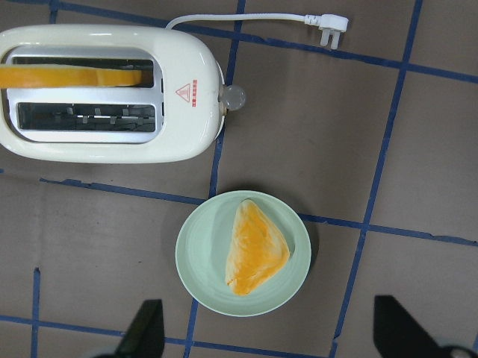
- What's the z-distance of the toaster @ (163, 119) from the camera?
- 329 millimeters
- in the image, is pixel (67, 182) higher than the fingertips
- yes
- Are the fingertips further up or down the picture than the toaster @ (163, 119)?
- down
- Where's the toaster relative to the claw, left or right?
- left
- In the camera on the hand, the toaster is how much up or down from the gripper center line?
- up 97 millimeters
